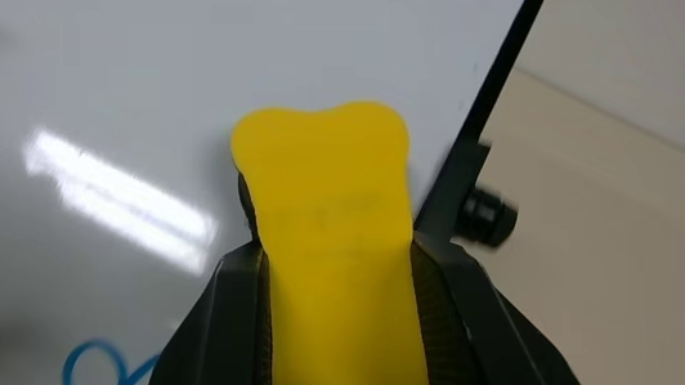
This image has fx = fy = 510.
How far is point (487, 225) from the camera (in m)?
0.124
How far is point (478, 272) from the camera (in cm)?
8.1
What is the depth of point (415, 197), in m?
0.124
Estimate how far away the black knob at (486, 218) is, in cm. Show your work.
Physical size ~ 1.3 cm
Edge pixels: (478, 243), (494, 195)
Size in the image = sqrt((494 - 478)**2 + (243 - 195)**2) = 51 px
Distance from the camera = focal length * physical size / size in the image = 510 * 1.3 / 51 = 13.0 cm
